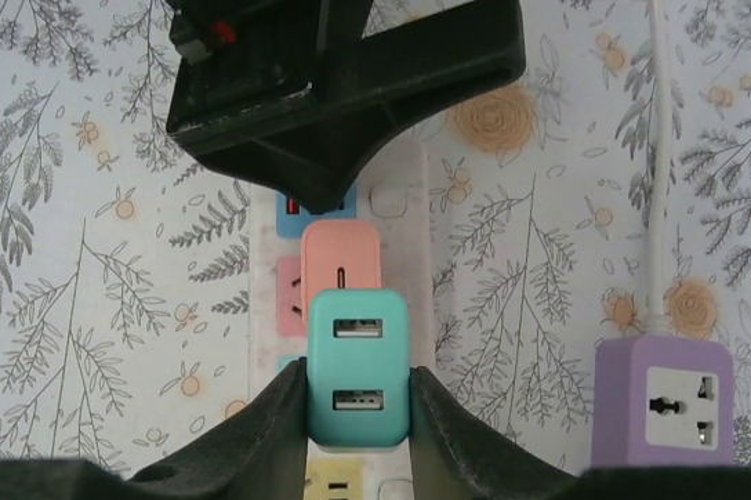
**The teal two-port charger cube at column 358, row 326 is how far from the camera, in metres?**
0.137 m

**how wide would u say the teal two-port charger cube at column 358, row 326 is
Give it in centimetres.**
2.5 cm

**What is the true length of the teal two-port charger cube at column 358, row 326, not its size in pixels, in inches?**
1.5 in

